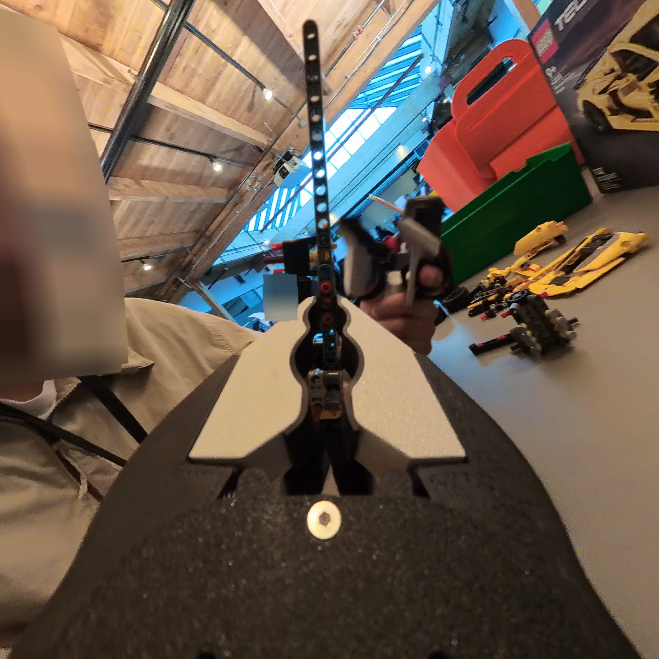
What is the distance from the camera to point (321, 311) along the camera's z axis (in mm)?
132

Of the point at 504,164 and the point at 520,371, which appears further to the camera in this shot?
the point at 504,164

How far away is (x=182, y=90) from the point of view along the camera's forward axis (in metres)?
3.03

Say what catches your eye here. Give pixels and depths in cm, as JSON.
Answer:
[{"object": "grey table", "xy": [570, 446], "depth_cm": 17.4}, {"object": "black holed beam assembly", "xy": [318, 171], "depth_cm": 12.4}]

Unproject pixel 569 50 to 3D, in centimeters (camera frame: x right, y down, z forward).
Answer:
(30.5, -35.3, 35.1)

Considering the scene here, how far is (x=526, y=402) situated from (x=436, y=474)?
21.2 cm

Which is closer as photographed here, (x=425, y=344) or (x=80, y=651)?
(x=80, y=651)

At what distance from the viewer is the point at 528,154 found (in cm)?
60.8

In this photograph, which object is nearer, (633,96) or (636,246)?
(636,246)

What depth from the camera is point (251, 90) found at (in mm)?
3693

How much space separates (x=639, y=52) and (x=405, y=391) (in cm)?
47.4

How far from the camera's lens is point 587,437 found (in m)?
0.17

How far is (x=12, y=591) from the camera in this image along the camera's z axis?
23.3 cm

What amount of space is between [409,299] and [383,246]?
68 mm

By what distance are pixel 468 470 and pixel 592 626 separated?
2.5 centimetres

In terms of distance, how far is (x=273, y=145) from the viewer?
4.56 metres

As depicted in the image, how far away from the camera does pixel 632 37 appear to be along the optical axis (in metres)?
0.28

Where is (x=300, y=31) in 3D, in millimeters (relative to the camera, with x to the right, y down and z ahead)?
(-349, -3624, 3365)
